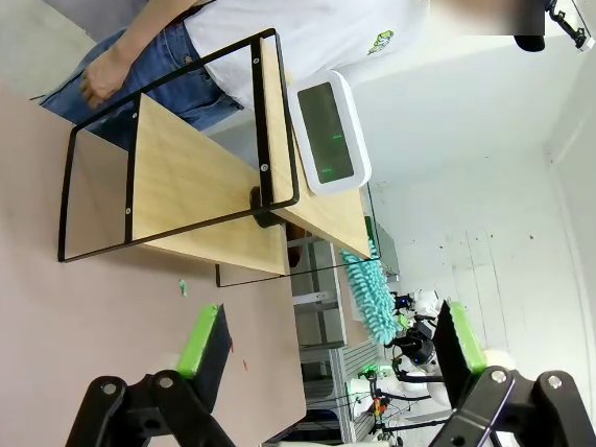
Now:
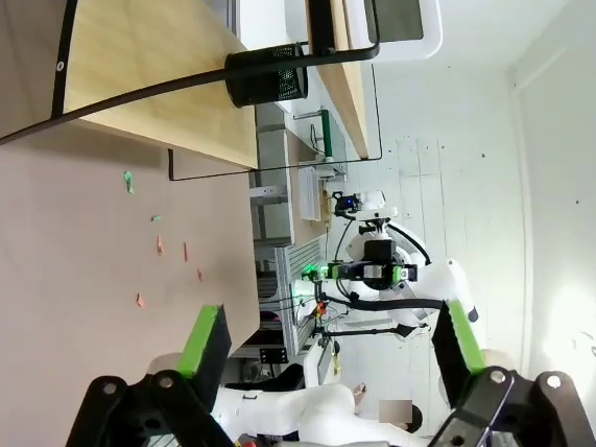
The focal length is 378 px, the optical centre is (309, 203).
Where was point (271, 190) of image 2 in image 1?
[323, 295]
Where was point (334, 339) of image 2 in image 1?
[396, 435]
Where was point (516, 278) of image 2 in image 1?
[577, 353]
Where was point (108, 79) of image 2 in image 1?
[160, 218]
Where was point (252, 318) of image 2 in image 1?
[297, 405]
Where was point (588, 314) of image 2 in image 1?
out of view
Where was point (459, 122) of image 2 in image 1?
[504, 209]
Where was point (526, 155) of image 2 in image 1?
[572, 228]
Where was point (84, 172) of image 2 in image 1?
[147, 279]
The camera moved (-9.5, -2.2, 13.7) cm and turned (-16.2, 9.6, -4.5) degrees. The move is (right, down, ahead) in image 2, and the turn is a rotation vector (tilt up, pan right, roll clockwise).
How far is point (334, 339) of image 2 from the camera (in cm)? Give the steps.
Match in image 1: (396, 435)
Lens distortion: too large to triangulate
Depth ≈ 276.5 cm
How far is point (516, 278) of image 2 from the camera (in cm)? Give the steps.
Match in image 1: (577, 353)
Lens distortion: too large to triangulate
Depth ≈ 317.1 cm
